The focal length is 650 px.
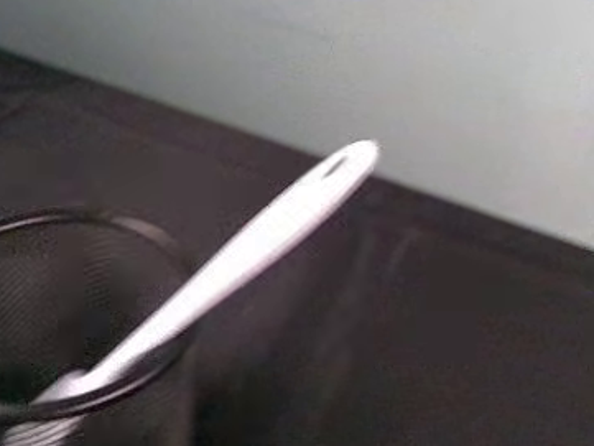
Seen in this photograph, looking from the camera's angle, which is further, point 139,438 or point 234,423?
point 234,423

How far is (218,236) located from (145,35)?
0.533 metres

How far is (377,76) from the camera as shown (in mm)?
751

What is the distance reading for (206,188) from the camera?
42.8 cm

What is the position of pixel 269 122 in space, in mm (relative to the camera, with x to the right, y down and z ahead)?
(-34, -130, 855)

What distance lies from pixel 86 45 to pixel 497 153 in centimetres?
55.8

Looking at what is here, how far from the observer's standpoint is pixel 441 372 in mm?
336

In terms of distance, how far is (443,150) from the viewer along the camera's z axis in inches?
30.41

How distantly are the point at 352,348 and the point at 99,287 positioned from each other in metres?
0.141

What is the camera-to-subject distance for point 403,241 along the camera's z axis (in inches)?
15.95

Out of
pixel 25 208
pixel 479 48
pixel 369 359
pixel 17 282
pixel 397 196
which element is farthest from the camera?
pixel 479 48

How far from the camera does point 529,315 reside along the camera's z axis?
14.40 inches

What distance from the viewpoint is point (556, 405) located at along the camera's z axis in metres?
0.323

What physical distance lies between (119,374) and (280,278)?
18.0 centimetres

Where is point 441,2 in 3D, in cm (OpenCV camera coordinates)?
(15.3, -23.2, 67.1)

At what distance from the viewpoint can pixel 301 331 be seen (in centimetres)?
35.3

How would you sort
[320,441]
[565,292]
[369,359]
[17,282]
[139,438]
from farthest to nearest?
[565,292]
[369,359]
[320,441]
[17,282]
[139,438]

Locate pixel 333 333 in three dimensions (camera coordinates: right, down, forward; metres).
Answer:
(0.020, 0.060, 0.353)

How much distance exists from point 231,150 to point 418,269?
0.156 meters

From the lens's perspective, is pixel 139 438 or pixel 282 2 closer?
pixel 139 438

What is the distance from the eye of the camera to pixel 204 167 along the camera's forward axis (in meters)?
0.442

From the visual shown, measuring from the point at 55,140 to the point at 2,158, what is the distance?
34mm

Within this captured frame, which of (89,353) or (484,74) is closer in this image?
(89,353)
